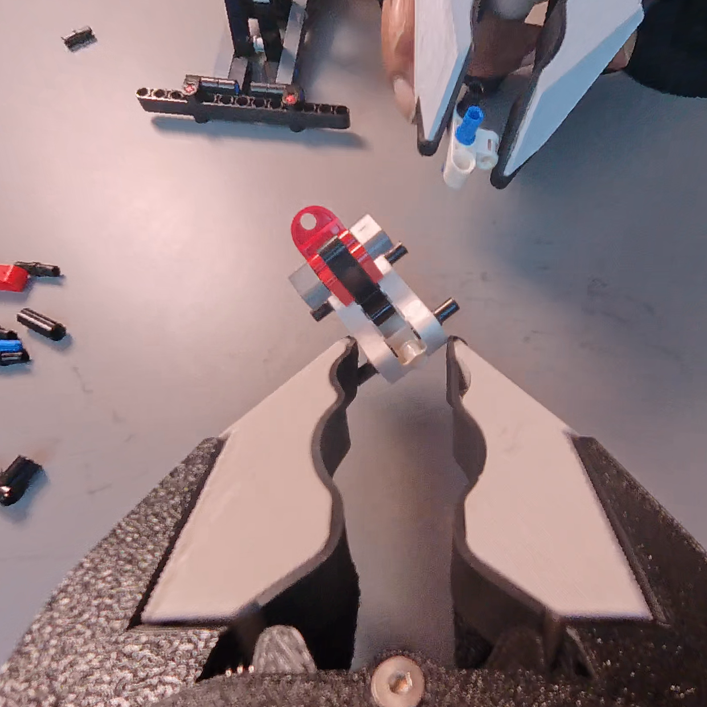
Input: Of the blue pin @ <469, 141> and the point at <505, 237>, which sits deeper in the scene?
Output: The point at <505, 237> lies farther out.
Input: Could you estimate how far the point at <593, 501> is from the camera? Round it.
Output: It's about 7 cm away.
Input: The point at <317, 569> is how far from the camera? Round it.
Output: Roughly 7 cm.
